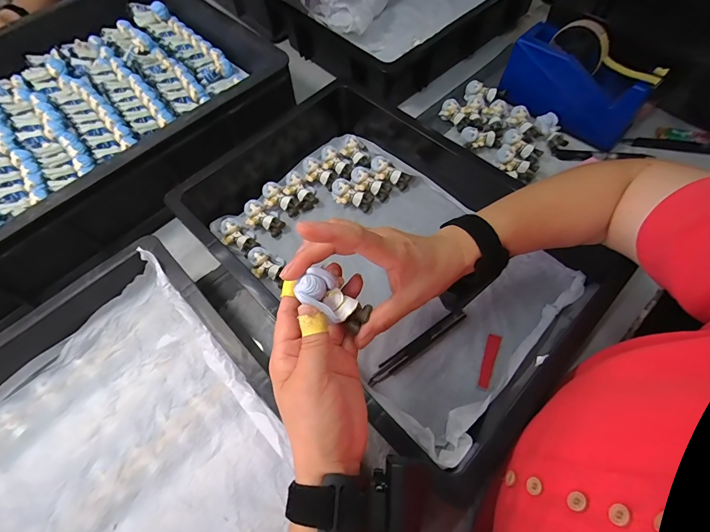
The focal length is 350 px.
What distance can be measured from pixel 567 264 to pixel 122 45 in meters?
0.741

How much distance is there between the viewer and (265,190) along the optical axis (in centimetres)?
50.2

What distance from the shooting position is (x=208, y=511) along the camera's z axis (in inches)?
12.32

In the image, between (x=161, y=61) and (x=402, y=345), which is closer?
(x=402, y=345)

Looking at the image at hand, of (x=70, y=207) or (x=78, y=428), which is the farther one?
(x=70, y=207)

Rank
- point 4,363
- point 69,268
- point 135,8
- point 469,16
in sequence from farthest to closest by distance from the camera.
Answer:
point 135,8
point 469,16
point 69,268
point 4,363

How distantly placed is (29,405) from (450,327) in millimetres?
472

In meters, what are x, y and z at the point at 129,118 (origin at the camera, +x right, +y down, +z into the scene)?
(-0.329, -0.215, 0.509)

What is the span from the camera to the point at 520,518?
0.243 m

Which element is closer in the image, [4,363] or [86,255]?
[4,363]

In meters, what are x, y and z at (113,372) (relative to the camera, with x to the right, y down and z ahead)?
(-0.265, 0.117, 0.382)

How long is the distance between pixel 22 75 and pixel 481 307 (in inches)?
30.29

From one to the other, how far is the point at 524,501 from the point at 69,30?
0.900 meters

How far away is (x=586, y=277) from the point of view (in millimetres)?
393

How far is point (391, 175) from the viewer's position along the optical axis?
1.676 feet

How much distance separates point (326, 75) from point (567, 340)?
58.9 centimetres

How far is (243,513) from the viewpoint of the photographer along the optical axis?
306 millimetres

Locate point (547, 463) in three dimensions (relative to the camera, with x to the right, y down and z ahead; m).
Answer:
(0.136, 0.139, 0.246)

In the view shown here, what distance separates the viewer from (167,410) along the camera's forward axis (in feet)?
1.191

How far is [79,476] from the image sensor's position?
34.1 cm

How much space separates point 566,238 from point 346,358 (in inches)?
8.95

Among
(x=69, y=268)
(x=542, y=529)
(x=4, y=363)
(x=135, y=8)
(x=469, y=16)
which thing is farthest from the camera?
(x=135, y=8)

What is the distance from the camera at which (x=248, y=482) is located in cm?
32.3
